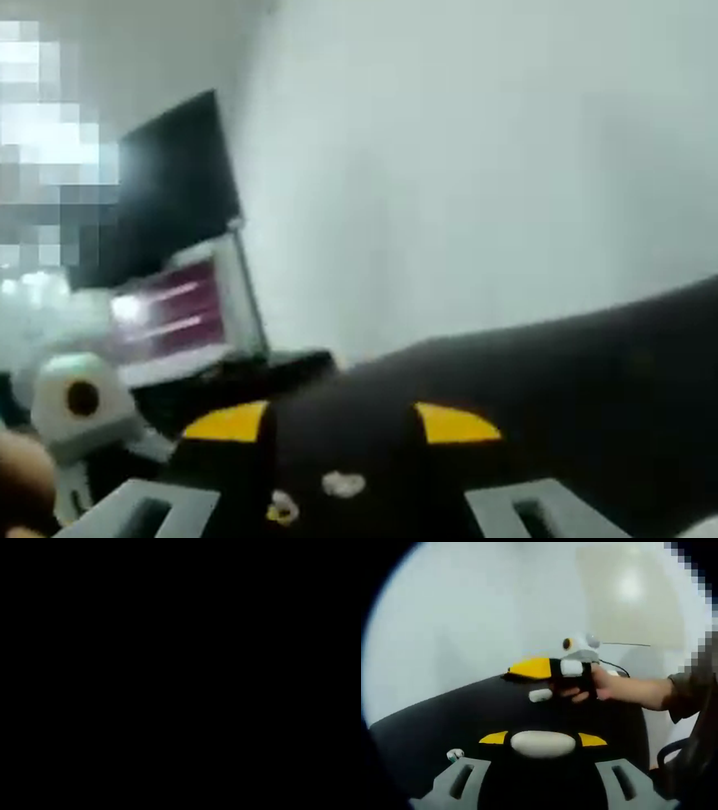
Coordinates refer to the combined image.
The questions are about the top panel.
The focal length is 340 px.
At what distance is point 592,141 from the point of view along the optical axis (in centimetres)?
40.6

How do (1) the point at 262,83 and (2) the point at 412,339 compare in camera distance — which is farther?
(1) the point at 262,83

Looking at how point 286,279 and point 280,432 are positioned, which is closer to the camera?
point 280,432

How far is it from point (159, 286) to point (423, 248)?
67.5 cm

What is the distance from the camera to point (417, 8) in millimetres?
613

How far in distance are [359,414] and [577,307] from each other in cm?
39.6

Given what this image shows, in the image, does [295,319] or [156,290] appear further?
[295,319]

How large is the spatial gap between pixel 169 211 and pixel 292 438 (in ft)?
2.01

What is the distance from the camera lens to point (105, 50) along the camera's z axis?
1074 mm

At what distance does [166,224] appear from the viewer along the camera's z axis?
0.73 m

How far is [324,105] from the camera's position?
1.00 meters

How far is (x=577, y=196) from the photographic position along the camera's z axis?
458 mm

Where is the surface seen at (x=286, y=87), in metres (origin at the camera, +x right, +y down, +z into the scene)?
(-0.275, -0.697, 1.165)

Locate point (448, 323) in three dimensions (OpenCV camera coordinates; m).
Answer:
(0.209, 0.128, 0.784)

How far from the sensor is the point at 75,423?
0.466ft

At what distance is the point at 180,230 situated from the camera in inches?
28.50

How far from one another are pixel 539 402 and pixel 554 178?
1.263 ft
